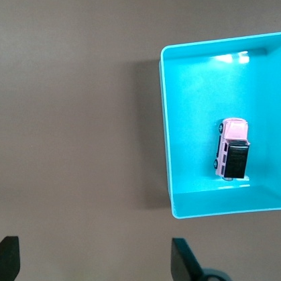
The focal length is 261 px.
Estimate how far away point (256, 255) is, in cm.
62.6
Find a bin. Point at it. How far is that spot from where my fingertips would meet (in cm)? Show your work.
Where the fingertips would meet: pixel (97, 243), depth ≈ 16.4 cm
Bin: pixel (234, 205), depth ≈ 51.7 cm
Forward = object depth - fingertip depth = 51.7 - 16.4 = 35.3 cm
Right of the fingertips ≈ 25.0 cm
Down from the fingertips ≈ 5.3 cm
Straight-line distance = √(forward² + right² + down²) = √(35.3² + 25.0² + 5.3²) = 43.6 cm
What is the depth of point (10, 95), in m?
0.564
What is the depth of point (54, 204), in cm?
61.6
